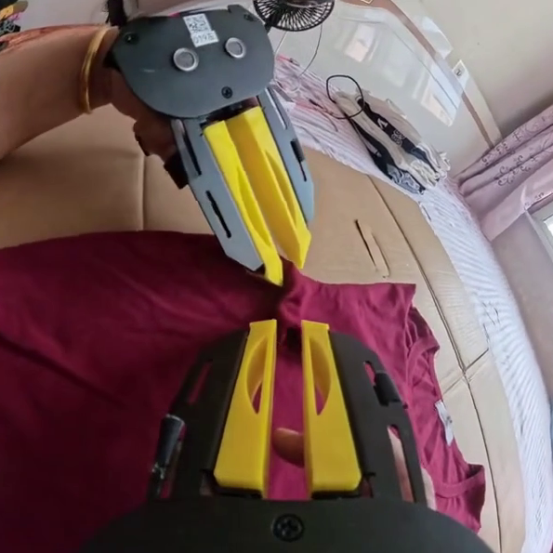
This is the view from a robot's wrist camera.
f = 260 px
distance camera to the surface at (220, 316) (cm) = 22.4
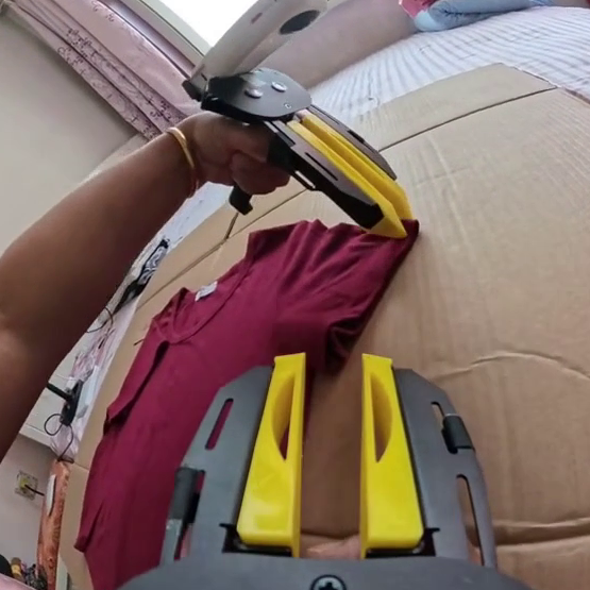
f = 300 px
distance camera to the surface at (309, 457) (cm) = 21.4
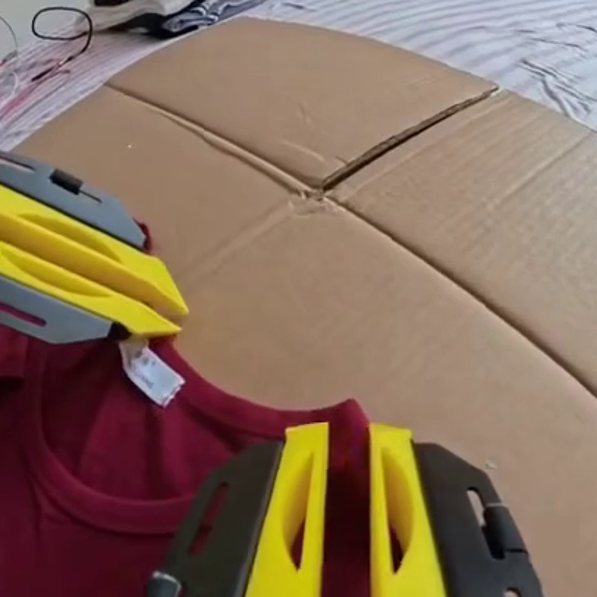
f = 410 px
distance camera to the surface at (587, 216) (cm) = 30.1
